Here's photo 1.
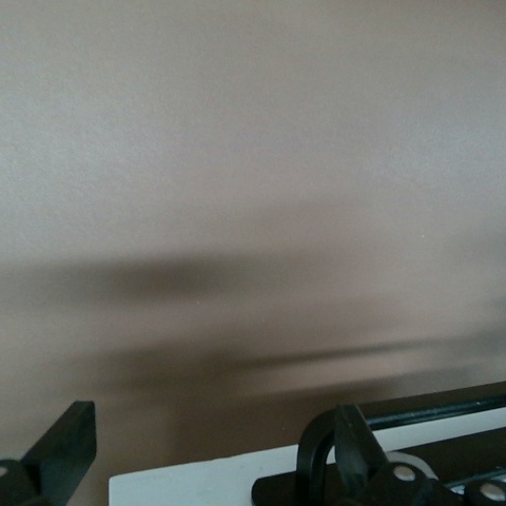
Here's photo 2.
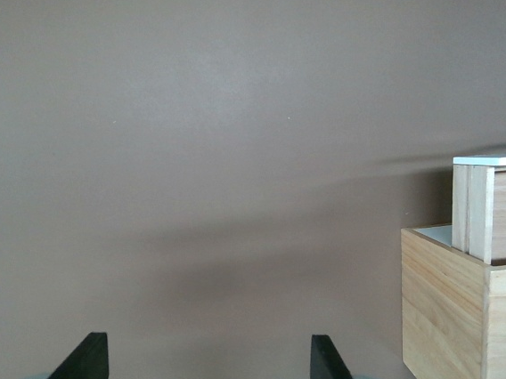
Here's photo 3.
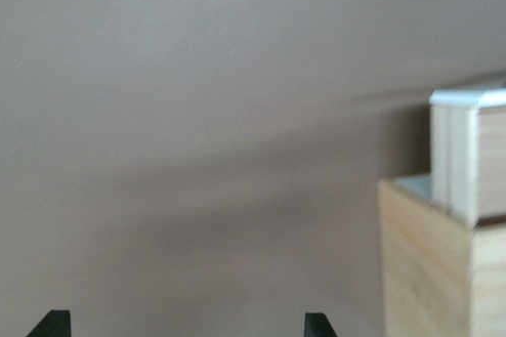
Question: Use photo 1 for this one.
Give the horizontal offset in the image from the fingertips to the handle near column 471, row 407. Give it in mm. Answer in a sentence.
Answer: The horizontal offset in the image from the tool tip to the handle near column 471, row 407 is 117 mm to the right.

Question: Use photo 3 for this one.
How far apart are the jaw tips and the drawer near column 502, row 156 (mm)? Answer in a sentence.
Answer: Measured at the fingertips, my distance to the drawer near column 502, row 156 is 385 mm.

